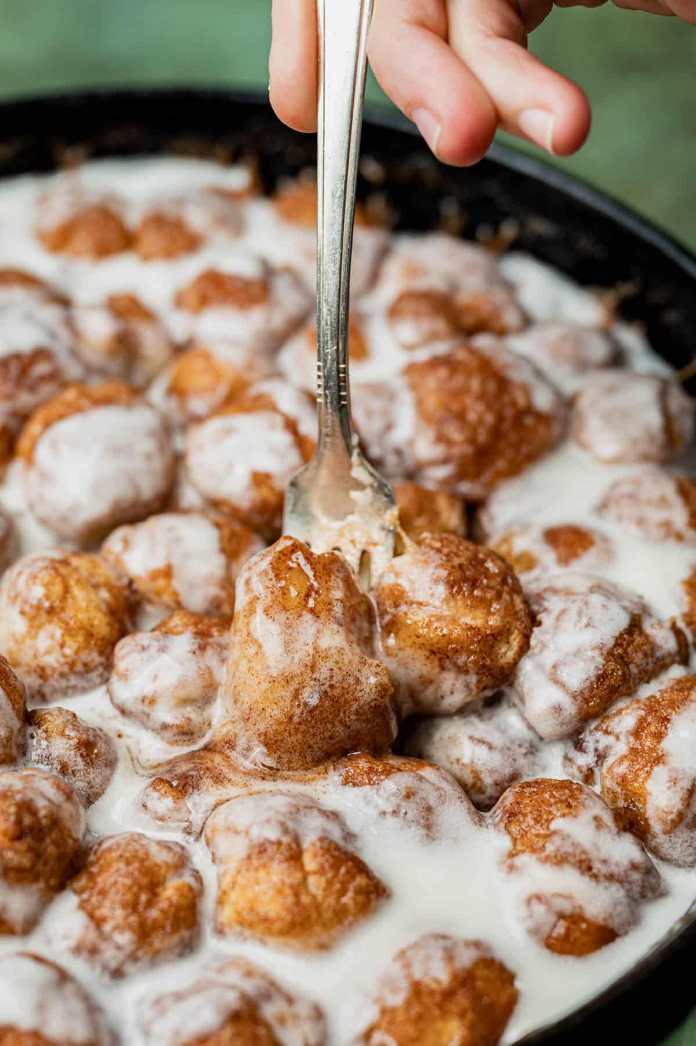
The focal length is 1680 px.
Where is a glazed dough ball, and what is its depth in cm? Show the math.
Pixel: (305, 661)
Endpoints: (286, 538), (320, 762)
Size in pixels = sqrt((320 - 286)**2 + (762 - 538)**2) = 227 px
Physical size ~ 4.8 cm
Distance = focal length * physical size / size in pixels = 1680 * 4.8 / 227 = 35.5 cm
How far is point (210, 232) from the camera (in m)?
0.49
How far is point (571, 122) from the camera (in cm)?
32.7
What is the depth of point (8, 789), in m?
0.33
